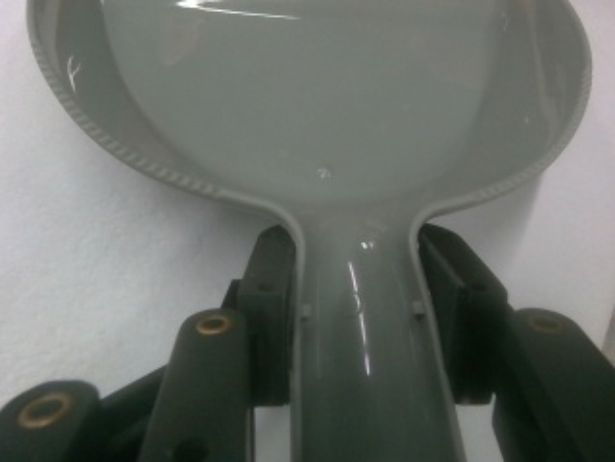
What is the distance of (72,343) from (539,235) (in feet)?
0.58

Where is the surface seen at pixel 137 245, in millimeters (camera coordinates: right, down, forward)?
(-60, 5, 149)

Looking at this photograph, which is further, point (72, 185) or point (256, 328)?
point (72, 185)

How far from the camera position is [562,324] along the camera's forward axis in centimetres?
6.7

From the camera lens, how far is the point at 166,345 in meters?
0.14

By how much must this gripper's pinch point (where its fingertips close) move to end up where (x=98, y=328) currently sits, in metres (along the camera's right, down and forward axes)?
(-0.080, 0.024, 0.024)

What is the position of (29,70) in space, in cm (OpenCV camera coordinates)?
(-11.2, -6.5, 17.0)

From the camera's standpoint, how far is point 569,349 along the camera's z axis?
61 mm

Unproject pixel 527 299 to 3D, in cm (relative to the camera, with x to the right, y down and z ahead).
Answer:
(8.4, 2.6, 15.7)

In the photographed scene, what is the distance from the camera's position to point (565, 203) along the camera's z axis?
0.568 feet

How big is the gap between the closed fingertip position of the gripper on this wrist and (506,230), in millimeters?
87

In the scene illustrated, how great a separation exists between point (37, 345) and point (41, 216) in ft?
0.15

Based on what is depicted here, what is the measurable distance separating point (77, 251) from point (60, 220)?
0.01 meters

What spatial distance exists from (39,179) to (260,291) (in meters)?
0.12

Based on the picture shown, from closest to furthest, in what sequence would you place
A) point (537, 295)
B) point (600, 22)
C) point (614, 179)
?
point (537, 295) < point (614, 179) < point (600, 22)

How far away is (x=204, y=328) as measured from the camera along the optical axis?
0.228 ft

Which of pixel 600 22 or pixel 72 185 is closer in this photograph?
pixel 72 185

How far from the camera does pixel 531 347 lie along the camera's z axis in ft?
0.20

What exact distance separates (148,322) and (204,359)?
0.285 feet

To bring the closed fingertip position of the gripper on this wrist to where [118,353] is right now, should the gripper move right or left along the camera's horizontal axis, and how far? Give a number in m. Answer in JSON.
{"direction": "left", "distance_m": 0.073}

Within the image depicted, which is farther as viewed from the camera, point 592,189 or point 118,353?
point 592,189

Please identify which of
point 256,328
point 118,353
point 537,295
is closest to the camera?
point 256,328

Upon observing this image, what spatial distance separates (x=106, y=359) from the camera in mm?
134

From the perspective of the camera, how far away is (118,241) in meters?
0.15

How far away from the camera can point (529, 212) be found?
0.559 ft

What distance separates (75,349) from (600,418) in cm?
14.0

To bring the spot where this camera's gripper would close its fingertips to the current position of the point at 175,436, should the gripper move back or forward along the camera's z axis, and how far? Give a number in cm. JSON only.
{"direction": "back", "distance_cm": 6.3}
